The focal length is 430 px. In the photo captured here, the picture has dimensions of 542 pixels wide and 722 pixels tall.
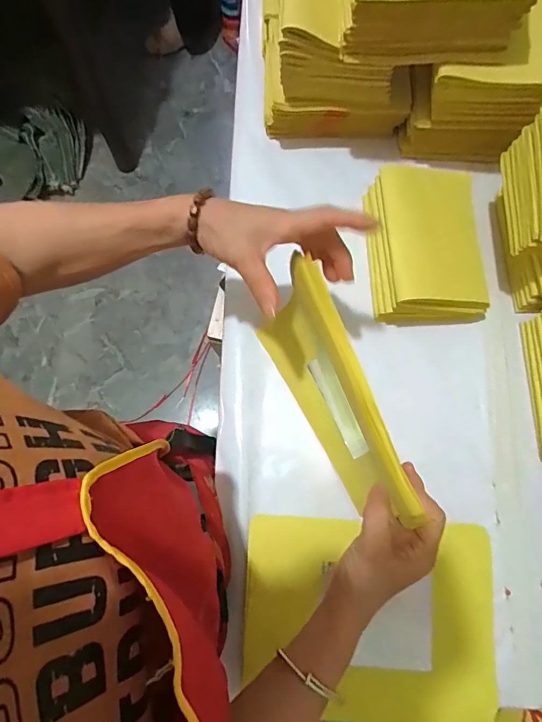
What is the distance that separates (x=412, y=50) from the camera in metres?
0.416

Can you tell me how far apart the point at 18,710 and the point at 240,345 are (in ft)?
1.203

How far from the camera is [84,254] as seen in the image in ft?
1.138

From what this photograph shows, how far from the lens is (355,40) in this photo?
403mm

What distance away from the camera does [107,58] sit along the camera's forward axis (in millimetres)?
1866

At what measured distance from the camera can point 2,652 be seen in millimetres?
157

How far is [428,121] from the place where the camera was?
19.42 inches

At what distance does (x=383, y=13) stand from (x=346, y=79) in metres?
0.082

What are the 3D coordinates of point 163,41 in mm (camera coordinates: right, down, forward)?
(-441, -1307, 1746)

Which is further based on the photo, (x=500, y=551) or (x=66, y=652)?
(x=500, y=551)

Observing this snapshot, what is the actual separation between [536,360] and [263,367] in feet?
0.991

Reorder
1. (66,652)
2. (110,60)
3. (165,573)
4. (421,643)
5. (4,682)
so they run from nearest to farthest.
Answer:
(4,682)
(66,652)
(165,573)
(421,643)
(110,60)

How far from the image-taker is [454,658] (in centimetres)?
38.5

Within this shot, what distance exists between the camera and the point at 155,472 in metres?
0.283

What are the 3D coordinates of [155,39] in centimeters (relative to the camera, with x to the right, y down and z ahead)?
(-47.5, -132.4, 175.7)

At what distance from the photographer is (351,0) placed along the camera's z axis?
0.368m

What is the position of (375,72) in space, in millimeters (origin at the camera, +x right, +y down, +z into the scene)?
(108, -300, 444)

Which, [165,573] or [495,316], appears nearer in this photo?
[165,573]

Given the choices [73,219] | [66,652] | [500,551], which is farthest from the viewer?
[500,551]

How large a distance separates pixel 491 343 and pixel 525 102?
0.259m

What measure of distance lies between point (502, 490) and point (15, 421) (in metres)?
0.470

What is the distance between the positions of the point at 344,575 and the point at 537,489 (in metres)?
0.273

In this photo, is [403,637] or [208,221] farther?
[403,637]
